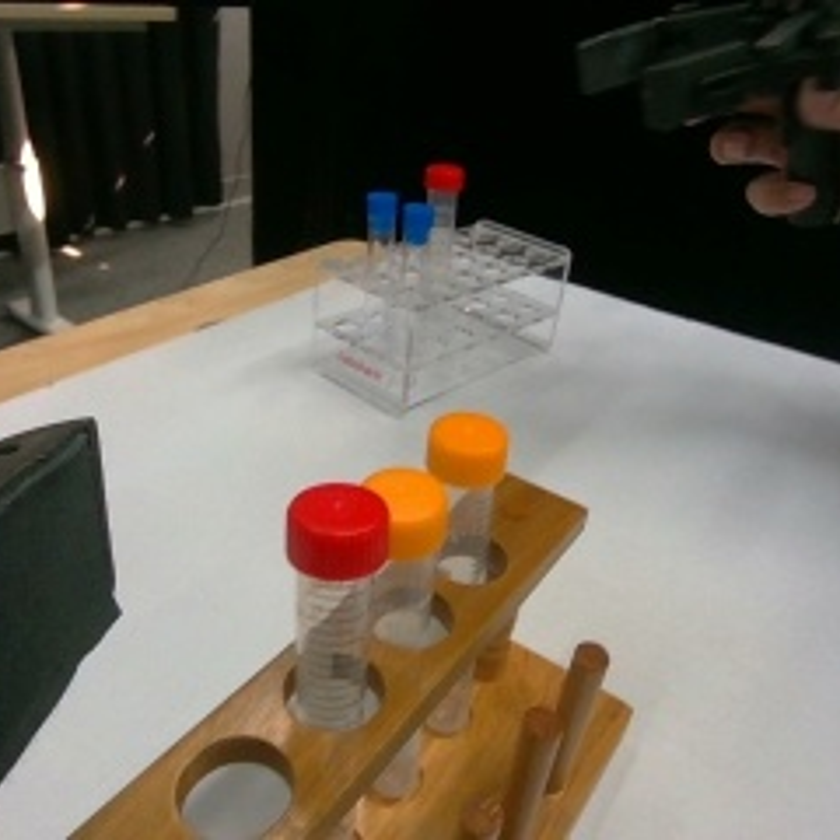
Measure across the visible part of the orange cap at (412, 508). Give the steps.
Actual size ≈ 2.0 cm
Edges: (400, 471), (428, 554)
Size in the image = √((428 - 400)² + (554 - 471)²) = 88 px
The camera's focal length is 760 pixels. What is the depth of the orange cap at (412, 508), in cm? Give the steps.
Distance = focal length · actual size / size in the image = 760 · 2.0 / 88 = 17.3 cm
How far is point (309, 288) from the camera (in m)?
0.601
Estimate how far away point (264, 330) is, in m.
0.531
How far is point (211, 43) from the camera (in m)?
2.465
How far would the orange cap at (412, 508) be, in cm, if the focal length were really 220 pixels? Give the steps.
Distance = focal length · actual size / size in the image = 220 · 2.0 / 88 = 5.0 cm
